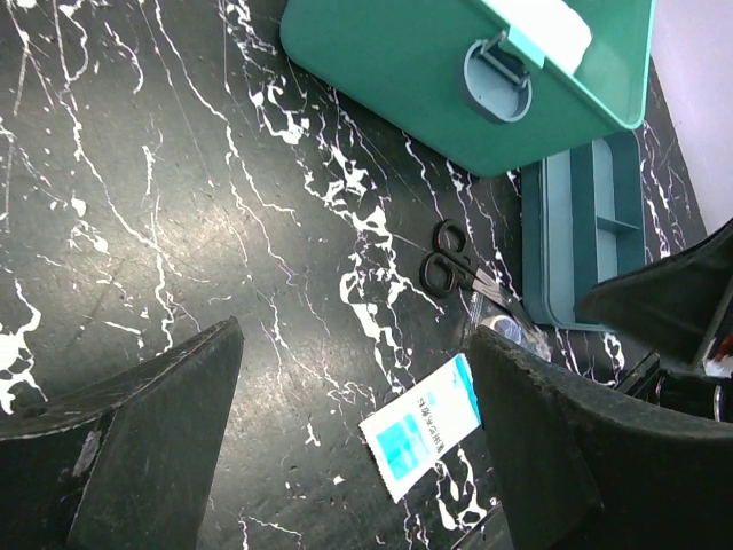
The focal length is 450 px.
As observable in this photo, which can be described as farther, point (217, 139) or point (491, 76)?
point (217, 139)

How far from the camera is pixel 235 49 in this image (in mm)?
280

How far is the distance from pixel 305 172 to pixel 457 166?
13.8 centimetres

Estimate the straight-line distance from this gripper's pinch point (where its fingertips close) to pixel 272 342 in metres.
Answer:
0.134

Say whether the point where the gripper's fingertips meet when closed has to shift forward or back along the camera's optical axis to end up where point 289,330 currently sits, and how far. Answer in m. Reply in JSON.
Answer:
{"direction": "forward", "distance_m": 0.129}

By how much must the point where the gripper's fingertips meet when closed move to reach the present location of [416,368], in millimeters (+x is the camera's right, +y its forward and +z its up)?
(44, 175, -46)

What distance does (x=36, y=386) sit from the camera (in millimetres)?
211

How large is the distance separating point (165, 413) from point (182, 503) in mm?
26

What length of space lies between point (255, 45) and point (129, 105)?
0.092m

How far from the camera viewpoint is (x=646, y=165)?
523 millimetres

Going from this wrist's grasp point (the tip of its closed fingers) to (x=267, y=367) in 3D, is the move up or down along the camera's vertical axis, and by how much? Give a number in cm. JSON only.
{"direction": "down", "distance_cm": 3.4}

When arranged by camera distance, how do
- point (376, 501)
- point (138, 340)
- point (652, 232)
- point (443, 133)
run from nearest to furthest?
point (138, 340) → point (376, 501) → point (443, 133) → point (652, 232)

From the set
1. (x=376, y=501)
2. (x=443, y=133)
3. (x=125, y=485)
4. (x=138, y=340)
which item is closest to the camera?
(x=125, y=485)

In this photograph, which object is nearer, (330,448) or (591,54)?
(330,448)

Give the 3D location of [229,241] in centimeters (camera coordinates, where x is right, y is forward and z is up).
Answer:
(-7.6, 26.6, 2.2)

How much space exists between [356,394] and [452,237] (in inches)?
5.71

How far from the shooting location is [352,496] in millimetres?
287

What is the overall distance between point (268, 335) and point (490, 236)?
8.19 inches

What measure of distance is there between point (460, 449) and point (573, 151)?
0.309 metres

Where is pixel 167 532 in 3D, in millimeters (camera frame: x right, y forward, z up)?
(-40, 94, -54)

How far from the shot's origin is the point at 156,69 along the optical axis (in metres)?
0.255

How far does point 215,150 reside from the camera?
26.7cm

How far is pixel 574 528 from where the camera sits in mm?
77

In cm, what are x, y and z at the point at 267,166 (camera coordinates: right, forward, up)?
(-5.7, 28.3, 7.0)

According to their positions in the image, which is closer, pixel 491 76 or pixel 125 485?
pixel 125 485

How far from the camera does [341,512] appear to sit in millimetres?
283

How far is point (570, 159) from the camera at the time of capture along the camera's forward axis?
444mm
